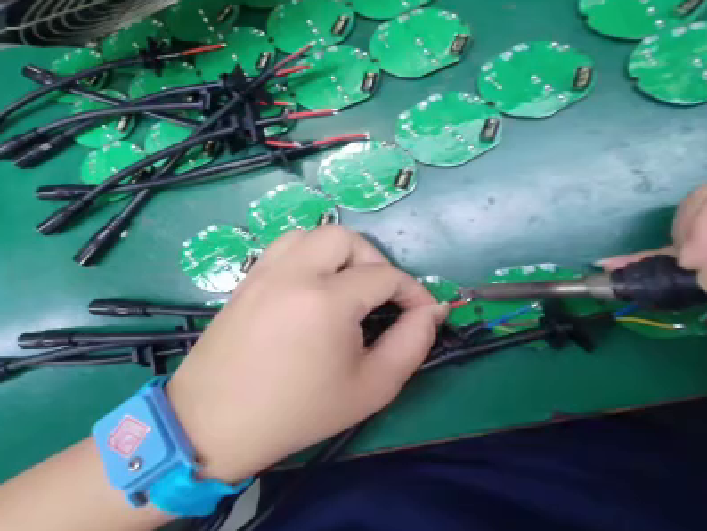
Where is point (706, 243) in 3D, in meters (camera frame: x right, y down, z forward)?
(0.102, -0.011, 0.191)

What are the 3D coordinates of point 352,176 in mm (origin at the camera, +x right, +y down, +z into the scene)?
(-2, -56, 264)

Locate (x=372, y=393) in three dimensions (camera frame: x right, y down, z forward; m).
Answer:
(0.004, 0.057, 0.207)

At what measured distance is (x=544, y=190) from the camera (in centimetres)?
25.5

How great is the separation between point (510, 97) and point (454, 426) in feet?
0.614

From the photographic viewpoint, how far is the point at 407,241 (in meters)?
0.264

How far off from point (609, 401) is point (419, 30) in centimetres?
22.5

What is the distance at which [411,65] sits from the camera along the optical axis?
260 millimetres

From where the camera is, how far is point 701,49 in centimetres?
24.1

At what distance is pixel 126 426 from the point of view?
18.6 centimetres

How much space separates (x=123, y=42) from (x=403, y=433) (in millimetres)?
305

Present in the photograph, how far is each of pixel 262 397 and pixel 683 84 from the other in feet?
0.750

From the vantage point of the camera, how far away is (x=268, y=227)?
0.893 feet

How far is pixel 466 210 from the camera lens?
25.9 centimetres

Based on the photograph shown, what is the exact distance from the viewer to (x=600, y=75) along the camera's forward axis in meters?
0.249

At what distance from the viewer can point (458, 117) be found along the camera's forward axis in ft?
0.846
